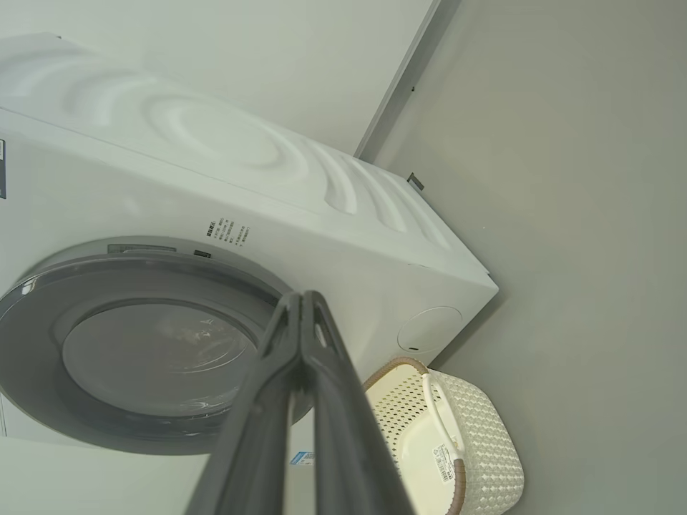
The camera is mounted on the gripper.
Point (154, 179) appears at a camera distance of 297 millimetres.
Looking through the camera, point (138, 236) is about 318 millimetres away.
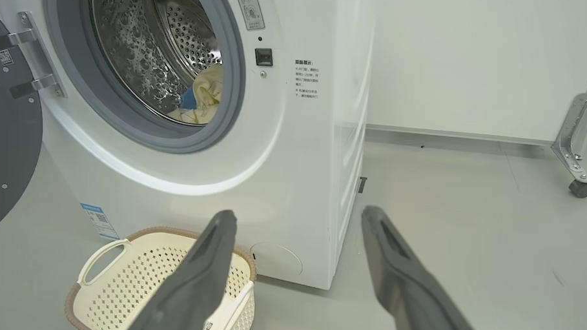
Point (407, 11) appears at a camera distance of 890 millimetres.
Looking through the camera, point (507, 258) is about 699 millimetres away.
